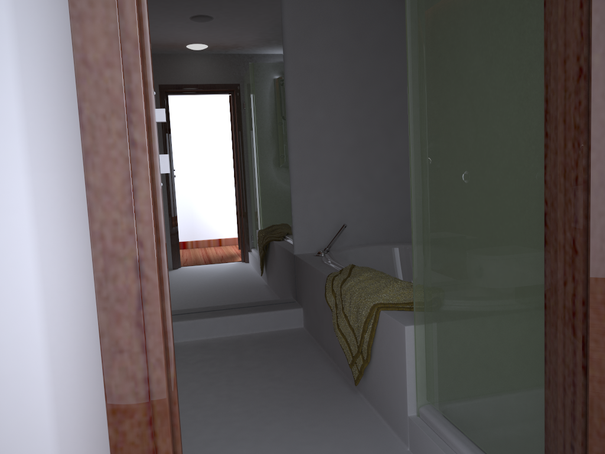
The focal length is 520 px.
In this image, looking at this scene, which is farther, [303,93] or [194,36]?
[303,93]

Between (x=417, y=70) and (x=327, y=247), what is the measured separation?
182 centimetres

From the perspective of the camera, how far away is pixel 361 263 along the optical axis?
345 centimetres

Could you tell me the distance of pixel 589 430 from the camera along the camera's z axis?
0.88 metres

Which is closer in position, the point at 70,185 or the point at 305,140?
the point at 70,185

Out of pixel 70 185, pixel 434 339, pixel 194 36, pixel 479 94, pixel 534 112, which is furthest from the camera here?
pixel 194 36

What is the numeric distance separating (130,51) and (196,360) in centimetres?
243

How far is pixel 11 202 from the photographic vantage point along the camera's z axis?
696 millimetres

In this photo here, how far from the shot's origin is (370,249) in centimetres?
349

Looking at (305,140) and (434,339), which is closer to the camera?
(434,339)

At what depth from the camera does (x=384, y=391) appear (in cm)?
206

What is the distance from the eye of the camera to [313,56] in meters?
3.44

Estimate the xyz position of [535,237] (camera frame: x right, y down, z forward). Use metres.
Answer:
(0.54, 0.03, 1.21)

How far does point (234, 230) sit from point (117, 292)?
2720 millimetres

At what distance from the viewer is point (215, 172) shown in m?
3.34

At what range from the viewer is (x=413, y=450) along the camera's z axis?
1.82 m

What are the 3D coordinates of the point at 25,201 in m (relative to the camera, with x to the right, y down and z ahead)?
(-0.37, -0.03, 0.70)

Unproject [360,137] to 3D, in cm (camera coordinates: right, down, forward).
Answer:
(39, -61, 356)

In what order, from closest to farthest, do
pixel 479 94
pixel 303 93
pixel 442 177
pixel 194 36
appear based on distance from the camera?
pixel 479 94, pixel 442 177, pixel 194 36, pixel 303 93

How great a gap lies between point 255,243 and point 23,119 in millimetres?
2762

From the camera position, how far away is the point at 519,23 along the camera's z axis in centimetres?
121

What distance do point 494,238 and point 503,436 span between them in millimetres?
527

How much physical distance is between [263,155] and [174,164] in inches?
22.3
